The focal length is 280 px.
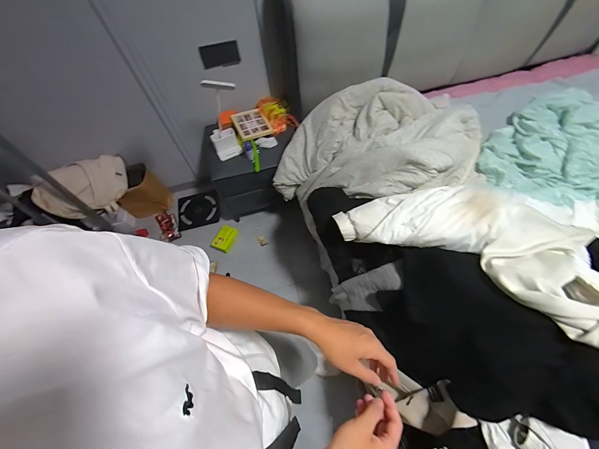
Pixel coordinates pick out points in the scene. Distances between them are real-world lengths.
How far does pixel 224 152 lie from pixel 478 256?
1.227 meters

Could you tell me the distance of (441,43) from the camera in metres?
1.433

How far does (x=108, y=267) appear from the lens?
0.228m

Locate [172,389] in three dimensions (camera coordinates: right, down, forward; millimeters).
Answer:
(-105, 137, 235)

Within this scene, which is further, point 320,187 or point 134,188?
point 134,188

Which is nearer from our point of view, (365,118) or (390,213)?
(390,213)

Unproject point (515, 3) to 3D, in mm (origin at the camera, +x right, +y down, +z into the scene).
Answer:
(1030, -1055, 1348)

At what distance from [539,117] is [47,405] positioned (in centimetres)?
186.3

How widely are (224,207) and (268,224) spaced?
0.321m

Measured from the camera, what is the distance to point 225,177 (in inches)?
57.47

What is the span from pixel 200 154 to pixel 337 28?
3.372ft

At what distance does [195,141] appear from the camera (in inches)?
65.40

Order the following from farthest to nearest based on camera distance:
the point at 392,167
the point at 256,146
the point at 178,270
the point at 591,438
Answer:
the point at 256,146, the point at 392,167, the point at 591,438, the point at 178,270

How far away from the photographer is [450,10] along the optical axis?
1.316 m

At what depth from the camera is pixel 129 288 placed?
0.237m

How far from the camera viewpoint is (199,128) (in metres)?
1.570

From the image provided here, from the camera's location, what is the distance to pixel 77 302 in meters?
0.187

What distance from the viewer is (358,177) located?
1139mm

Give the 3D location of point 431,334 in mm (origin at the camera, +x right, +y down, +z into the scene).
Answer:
(393, 326, 840)

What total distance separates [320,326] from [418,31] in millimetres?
1508

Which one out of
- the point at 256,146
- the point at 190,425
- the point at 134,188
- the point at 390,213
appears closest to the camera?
the point at 190,425

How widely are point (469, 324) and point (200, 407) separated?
77.1cm

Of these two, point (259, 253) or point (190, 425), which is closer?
point (190, 425)
